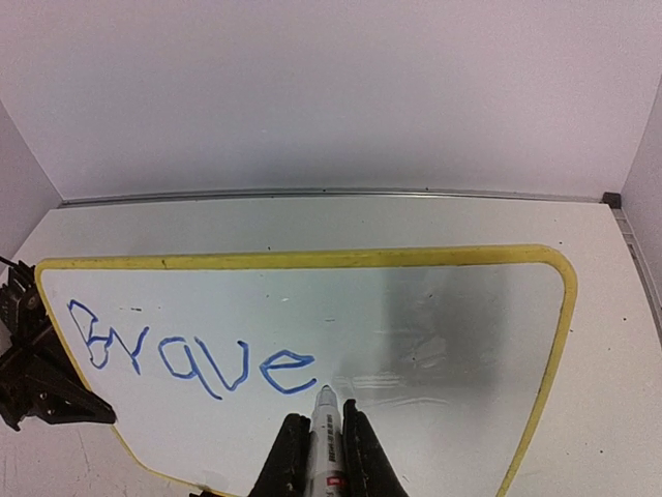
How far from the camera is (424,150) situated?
45.5 centimetres

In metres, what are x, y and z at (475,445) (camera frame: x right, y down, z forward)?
(0.082, 0.107, 0.161)

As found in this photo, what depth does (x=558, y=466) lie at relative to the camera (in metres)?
0.22

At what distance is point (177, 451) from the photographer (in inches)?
8.69

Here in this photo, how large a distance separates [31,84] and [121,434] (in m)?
0.67

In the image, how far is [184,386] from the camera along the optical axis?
18.2cm

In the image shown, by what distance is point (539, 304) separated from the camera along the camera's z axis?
0.12 metres

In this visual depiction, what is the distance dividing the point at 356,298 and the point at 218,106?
1.422ft

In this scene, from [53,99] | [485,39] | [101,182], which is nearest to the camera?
[485,39]

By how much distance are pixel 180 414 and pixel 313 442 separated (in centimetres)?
15.9

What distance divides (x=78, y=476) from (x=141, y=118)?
0.52 m

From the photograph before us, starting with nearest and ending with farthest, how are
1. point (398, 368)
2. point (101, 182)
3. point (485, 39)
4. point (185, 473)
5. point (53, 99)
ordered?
point (398, 368), point (185, 473), point (485, 39), point (53, 99), point (101, 182)

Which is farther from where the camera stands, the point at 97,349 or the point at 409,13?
the point at 409,13

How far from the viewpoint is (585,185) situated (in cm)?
41.9

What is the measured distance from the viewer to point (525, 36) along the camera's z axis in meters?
0.30

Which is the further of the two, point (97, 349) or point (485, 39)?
point (485, 39)

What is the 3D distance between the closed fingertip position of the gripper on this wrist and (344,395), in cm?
6.9

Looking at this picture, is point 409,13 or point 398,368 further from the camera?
point 409,13

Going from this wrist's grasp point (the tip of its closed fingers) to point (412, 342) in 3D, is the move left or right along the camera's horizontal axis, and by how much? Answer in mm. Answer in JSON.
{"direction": "right", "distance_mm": 34}

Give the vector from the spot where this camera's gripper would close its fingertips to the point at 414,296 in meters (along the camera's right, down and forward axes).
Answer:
(0.032, -0.033, 0.039)

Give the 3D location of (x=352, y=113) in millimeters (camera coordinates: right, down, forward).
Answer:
(37, -174, 440)

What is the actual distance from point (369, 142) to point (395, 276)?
1.217ft

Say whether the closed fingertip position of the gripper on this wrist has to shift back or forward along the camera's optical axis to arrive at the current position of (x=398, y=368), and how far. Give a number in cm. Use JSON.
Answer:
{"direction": "forward", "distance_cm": 5.4}

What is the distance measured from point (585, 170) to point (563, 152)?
2.02 inches

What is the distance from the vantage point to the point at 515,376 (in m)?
0.14

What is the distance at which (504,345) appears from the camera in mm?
134

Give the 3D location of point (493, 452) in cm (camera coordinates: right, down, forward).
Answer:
(9.5, 11.4, 16.1)
